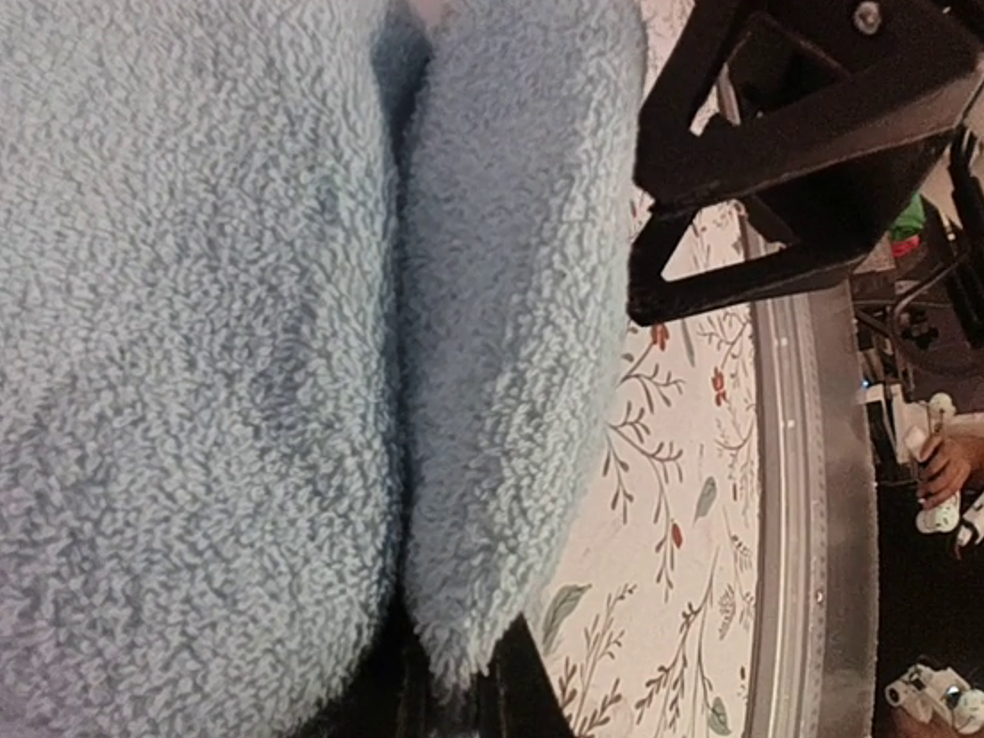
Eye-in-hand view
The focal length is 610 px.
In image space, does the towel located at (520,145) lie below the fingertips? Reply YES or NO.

NO

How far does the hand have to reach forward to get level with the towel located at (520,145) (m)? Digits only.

0.037

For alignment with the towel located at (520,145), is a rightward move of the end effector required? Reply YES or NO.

YES

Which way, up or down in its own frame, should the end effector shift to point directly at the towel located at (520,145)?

up

